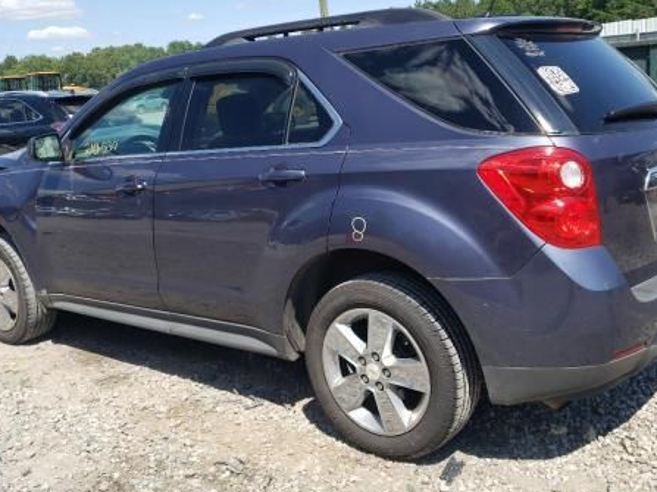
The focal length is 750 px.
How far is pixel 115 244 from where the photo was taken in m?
4.11

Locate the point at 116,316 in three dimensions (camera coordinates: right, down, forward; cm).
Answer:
(-121, 40, 429)

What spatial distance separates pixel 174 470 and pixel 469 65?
2125mm

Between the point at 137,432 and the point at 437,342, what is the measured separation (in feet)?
5.45

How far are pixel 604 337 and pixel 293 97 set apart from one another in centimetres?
170

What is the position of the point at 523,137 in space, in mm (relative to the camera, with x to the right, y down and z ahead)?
(710, -395, 2719)

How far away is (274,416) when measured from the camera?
3776 mm

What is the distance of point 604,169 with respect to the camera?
2736mm

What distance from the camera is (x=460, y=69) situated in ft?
9.65

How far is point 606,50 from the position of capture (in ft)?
11.3

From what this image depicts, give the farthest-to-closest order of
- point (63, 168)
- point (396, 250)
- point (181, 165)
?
1. point (63, 168)
2. point (181, 165)
3. point (396, 250)

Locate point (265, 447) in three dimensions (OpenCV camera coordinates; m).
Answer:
(-0.29, 0.93, 3.46)

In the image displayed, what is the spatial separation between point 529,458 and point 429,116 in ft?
4.93

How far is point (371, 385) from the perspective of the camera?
319 centimetres

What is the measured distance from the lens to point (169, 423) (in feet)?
12.4

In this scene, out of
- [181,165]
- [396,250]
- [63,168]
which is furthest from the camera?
[63,168]

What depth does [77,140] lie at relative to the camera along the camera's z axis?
448 centimetres

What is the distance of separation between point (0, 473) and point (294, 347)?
1426mm

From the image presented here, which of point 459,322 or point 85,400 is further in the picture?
point 85,400

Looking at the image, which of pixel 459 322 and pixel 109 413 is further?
pixel 109 413

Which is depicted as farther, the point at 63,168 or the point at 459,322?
the point at 63,168

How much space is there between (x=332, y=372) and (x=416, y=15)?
1606 mm

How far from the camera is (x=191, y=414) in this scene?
3.86 meters
